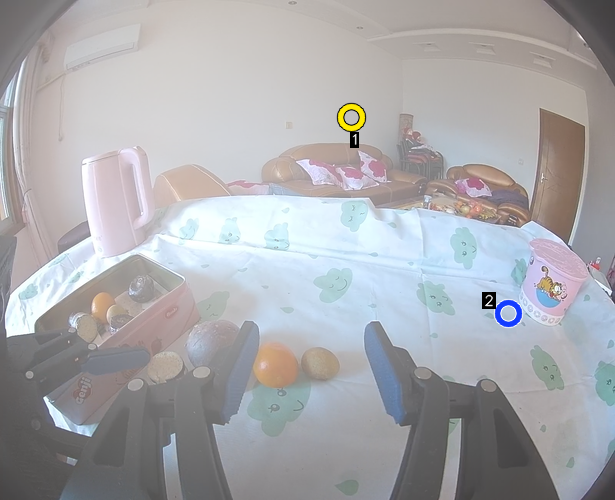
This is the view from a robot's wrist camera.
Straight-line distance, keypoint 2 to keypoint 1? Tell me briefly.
The distance of keypoint 2 from keypoint 1 is about 349.8 centimetres.

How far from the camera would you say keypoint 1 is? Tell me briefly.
The camera sees keypoint 1 at a depth of 290.6 centimetres.

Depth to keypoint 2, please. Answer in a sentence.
The distance from the camera to keypoint 2 comes out to 21.3 centimetres.

